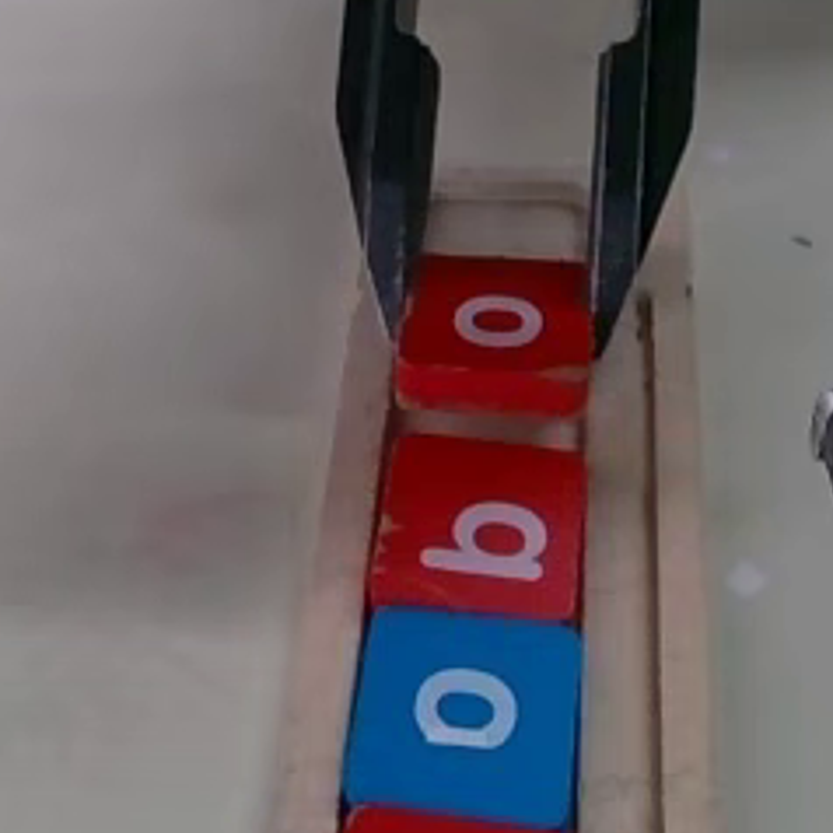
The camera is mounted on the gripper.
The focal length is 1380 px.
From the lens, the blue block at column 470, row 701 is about 0.194 m away.
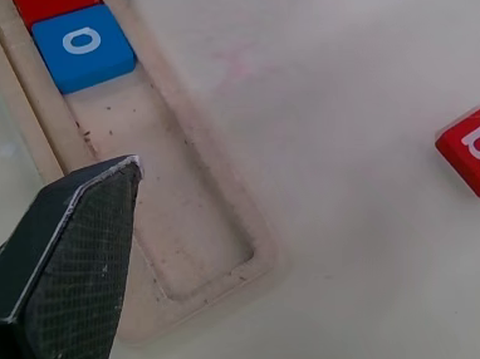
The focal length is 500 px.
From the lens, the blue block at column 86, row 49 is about 0.194 m away.
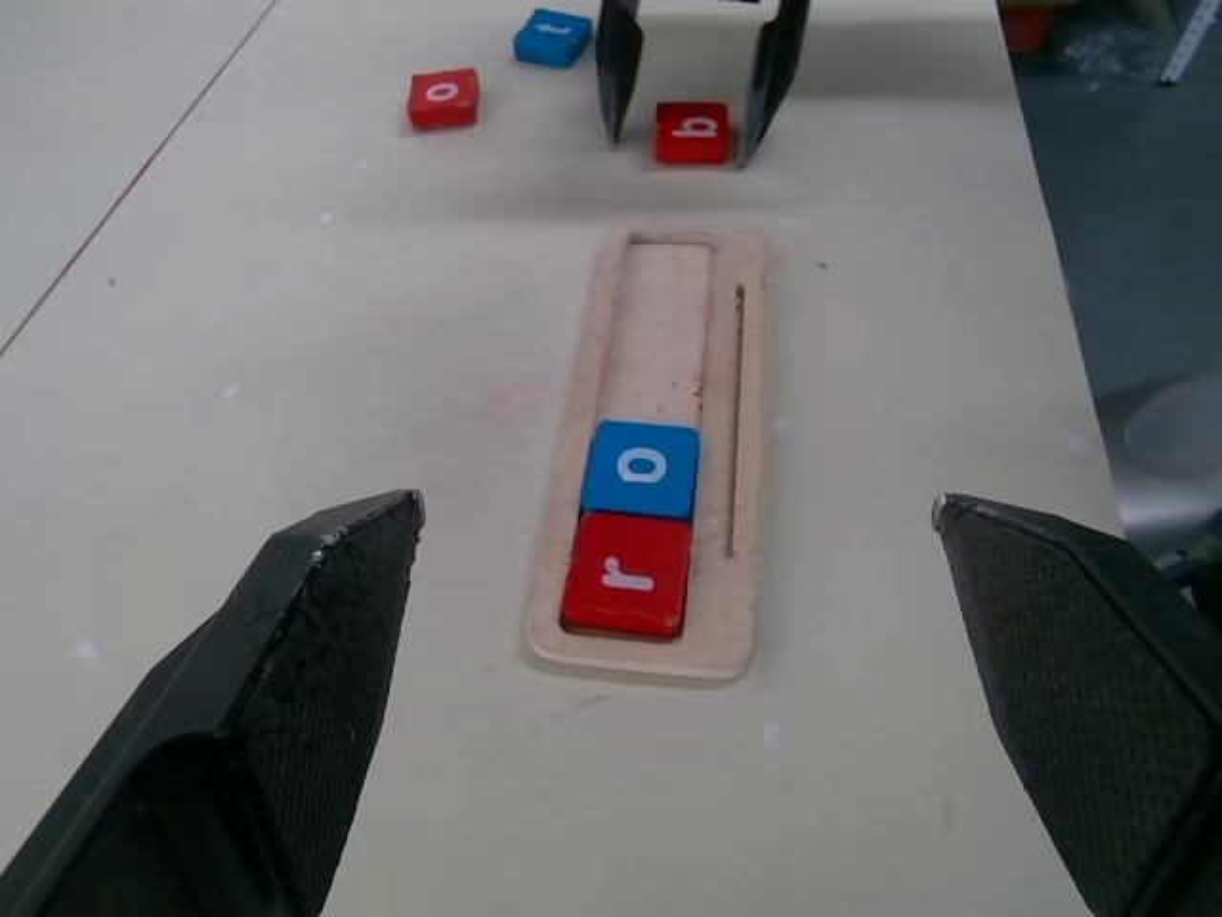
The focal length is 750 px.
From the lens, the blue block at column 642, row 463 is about 0.215 m away.
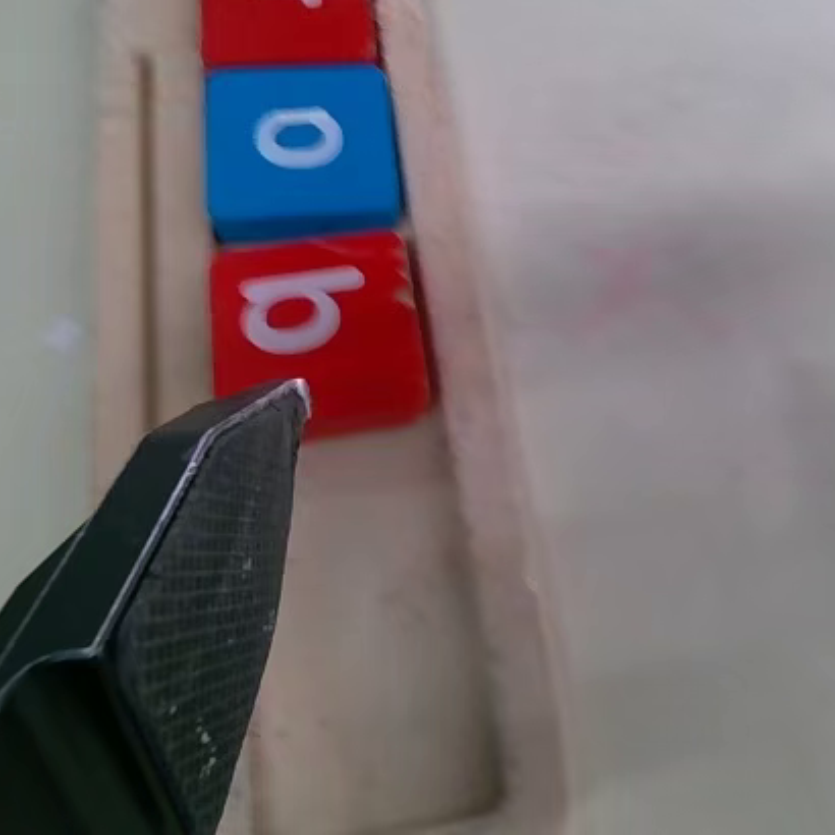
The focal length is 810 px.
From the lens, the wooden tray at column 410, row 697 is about 0.104 m away.
